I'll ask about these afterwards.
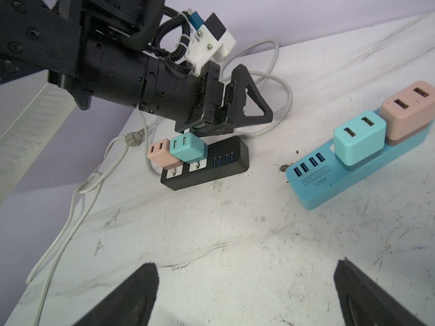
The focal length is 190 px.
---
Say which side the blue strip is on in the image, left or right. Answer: Right
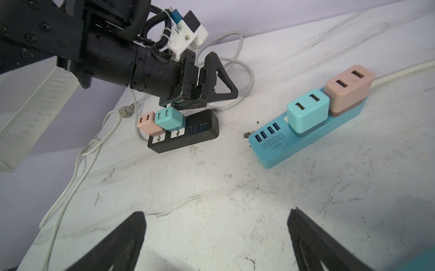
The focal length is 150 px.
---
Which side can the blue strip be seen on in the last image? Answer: Right
